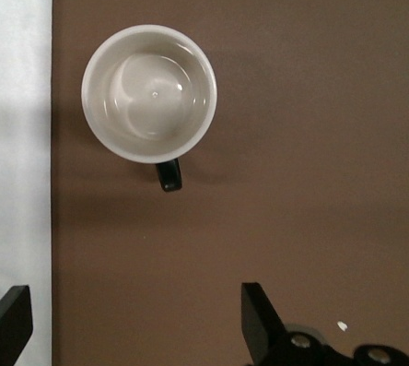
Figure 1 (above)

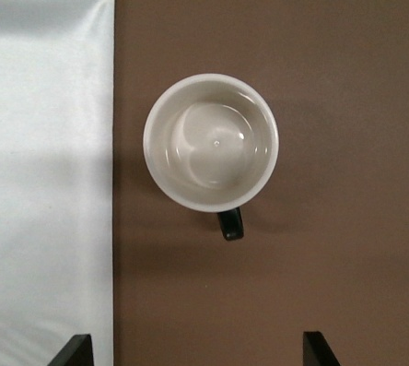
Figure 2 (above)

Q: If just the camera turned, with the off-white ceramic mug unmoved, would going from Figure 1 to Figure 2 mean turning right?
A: No.
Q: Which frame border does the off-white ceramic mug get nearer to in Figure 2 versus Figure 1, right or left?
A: Right.
